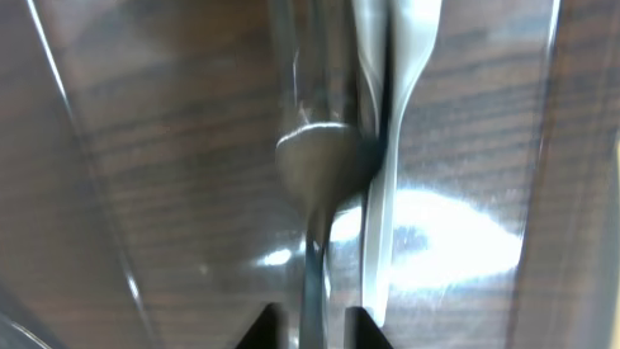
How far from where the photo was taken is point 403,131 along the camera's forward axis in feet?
0.462

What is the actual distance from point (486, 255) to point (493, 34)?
8.5 centimetres

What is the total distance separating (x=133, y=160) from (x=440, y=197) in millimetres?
113

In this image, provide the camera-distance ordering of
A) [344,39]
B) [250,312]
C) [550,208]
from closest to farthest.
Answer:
[344,39]
[550,208]
[250,312]

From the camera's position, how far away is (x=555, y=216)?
6.01 inches

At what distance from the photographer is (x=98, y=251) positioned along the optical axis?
0.559 ft

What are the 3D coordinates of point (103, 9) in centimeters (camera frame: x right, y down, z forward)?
(-6.4, -5.1, 12.7)

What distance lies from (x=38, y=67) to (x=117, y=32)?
0.031m

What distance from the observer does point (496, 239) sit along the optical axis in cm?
15.9

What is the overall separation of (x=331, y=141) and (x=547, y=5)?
7.7 centimetres

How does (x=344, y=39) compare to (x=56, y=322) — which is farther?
(x=56, y=322)

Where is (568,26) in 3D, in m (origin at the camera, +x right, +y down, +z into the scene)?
(0.078, -0.045, 0.122)

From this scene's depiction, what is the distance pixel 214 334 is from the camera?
0.623 ft

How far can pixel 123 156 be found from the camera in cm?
15.0

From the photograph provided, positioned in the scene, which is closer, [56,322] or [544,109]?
[544,109]

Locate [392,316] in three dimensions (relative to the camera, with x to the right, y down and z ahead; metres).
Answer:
(0.036, 0.063, 0.181)

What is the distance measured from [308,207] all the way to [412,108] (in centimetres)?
5.3

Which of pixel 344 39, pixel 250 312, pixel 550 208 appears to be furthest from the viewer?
pixel 250 312

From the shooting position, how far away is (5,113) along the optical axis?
144 mm

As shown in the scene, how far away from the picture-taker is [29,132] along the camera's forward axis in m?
0.147

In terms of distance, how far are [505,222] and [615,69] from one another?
6.3cm

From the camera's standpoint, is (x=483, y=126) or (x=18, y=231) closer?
(x=483, y=126)

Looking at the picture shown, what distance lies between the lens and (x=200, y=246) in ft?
0.549
